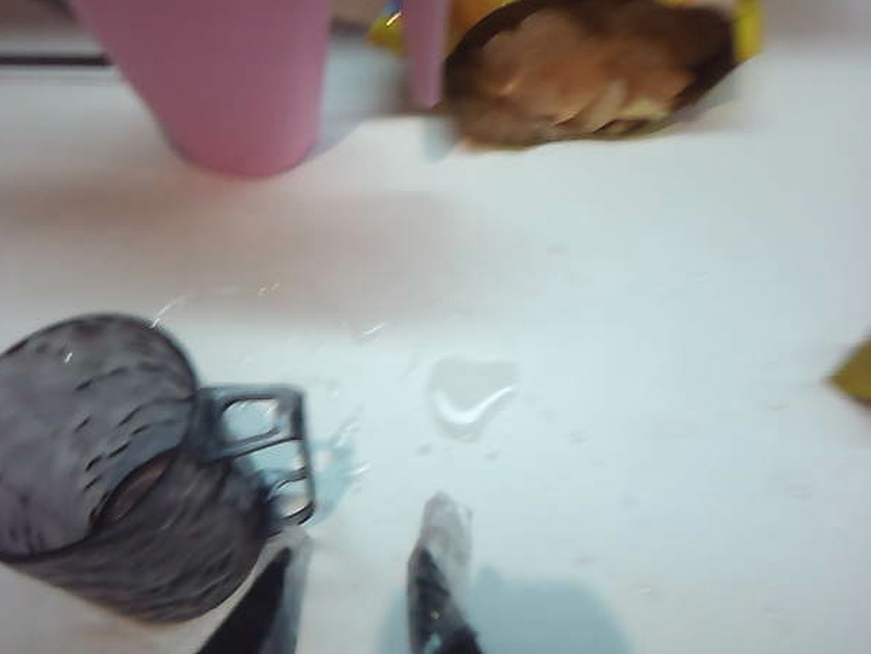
Question: right shift needed to reach the open snack bag located at (596, 47)? Answer yes or no.
Answer: yes

Question: What's the approach distance from the fingertips to the open snack bag located at (596, 47)?
Answer: Approximately 339mm.

